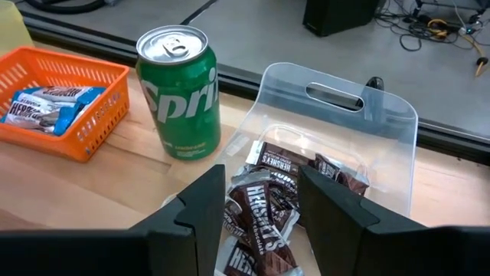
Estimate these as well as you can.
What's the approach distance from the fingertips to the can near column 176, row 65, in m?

Close to 0.090 metres.

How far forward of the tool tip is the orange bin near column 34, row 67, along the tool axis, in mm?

225 millimetres ahead.

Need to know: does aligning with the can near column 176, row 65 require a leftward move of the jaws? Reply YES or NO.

YES

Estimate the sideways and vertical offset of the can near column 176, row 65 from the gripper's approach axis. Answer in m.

The alignment correction needed for the can near column 176, row 65 in the gripper frame is 0.059 metres left and 0.041 metres up.

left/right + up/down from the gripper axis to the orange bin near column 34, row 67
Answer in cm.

The gripper should go 27.4 centimetres left and 2.8 centimetres up.

